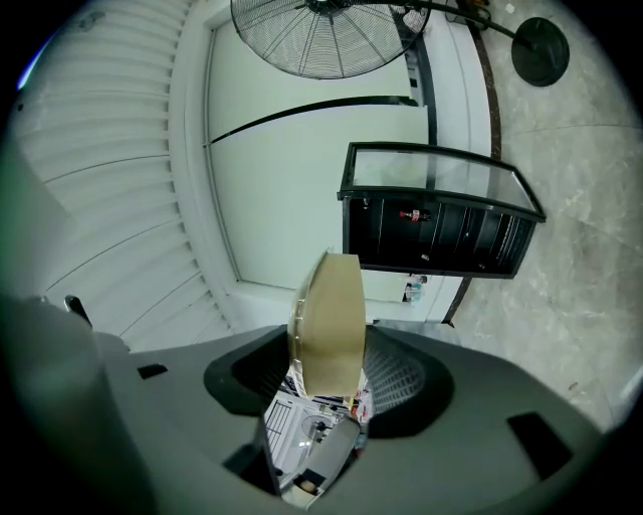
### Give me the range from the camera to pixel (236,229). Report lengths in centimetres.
163.5 cm

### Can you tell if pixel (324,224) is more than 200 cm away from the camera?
no

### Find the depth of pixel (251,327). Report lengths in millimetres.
2181 mm

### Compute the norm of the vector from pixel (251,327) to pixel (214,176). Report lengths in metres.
2.213 m

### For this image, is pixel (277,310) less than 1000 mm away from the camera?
no

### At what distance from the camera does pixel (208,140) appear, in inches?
47.2 in

